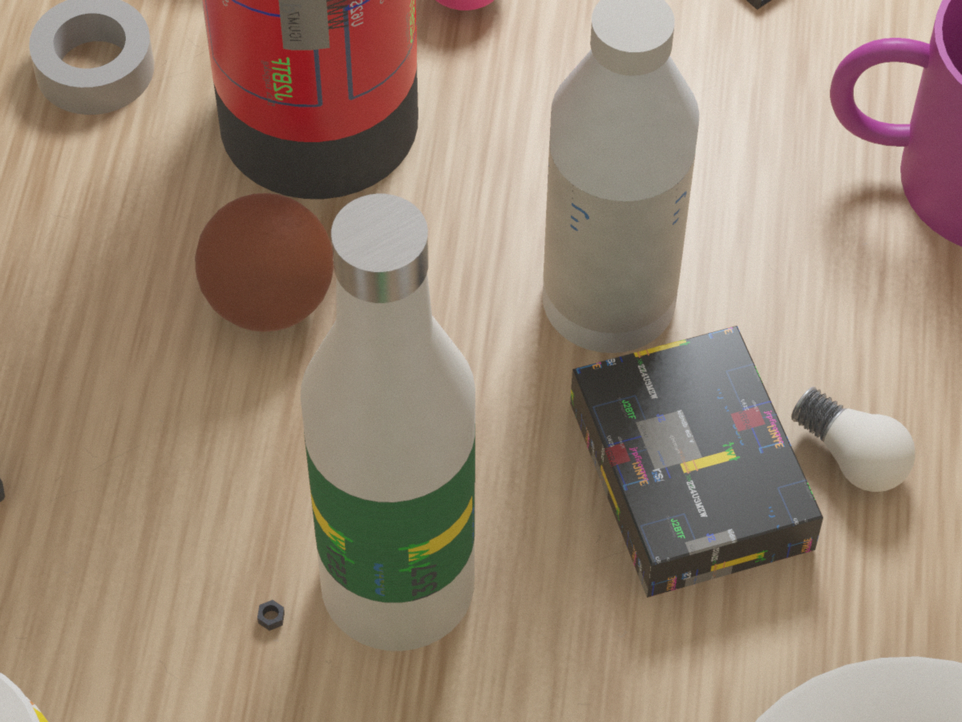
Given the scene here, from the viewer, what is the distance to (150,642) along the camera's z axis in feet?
3.050

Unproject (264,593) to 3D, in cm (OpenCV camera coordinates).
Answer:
(-8.4, 9.0, 94.1)

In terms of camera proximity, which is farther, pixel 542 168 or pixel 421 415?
pixel 542 168

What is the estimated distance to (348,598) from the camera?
35.58 inches

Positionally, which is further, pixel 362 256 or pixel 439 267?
pixel 439 267

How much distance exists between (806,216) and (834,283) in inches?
1.43

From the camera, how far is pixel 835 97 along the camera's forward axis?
40.00 inches

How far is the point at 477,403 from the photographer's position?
3.246 feet

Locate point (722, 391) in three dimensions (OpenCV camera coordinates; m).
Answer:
(0.096, 0.012, 0.960)

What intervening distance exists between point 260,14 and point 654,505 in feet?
0.808

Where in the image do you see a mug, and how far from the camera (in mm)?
[928,121], 1000 mm

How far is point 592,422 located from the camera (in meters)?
0.956

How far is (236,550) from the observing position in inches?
37.47

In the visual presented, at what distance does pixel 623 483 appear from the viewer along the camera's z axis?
937 millimetres

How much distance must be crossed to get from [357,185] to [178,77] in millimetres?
104

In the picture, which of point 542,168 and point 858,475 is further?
point 542,168

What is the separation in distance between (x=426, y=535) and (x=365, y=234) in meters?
0.148

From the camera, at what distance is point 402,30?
0.988 m
